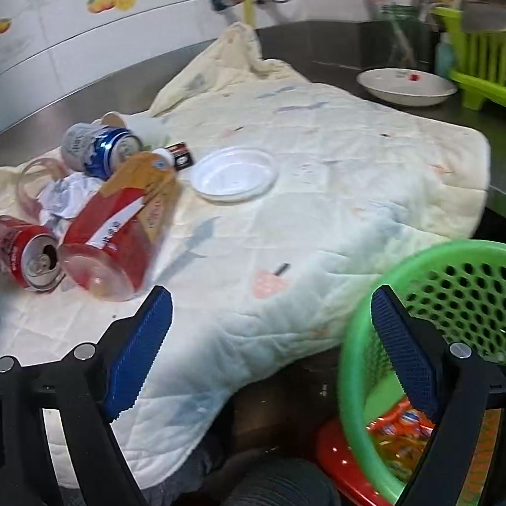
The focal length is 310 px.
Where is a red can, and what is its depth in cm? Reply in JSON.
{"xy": [19, 251], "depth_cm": 20.0}
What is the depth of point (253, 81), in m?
0.624
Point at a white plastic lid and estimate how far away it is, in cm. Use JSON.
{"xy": [235, 174], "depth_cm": 34.3}
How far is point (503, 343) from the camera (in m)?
0.273
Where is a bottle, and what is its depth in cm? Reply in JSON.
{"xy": [120, 229], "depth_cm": 20.5}
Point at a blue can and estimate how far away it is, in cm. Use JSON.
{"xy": [101, 148], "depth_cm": 29.2}
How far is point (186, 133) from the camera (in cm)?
46.7
